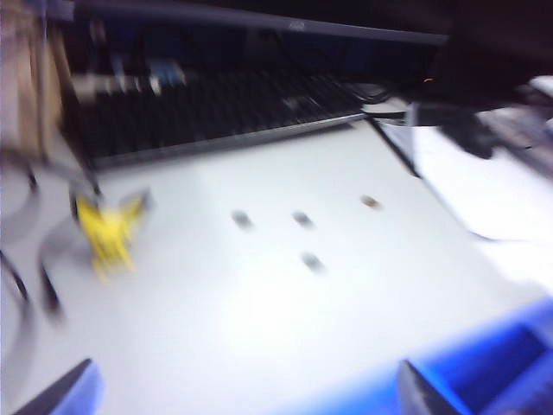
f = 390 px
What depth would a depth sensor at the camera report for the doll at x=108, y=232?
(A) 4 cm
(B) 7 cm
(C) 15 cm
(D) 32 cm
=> (D) 32 cm
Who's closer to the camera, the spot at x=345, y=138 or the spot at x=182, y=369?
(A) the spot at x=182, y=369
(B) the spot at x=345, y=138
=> (A) the spot at x=182, y=369
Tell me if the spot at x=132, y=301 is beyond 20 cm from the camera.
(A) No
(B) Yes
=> (B) Yes
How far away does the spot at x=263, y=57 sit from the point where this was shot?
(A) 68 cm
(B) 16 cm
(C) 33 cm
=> (A) 68 cm
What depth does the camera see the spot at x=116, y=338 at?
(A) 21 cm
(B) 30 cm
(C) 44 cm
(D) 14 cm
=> (B) 30 cm
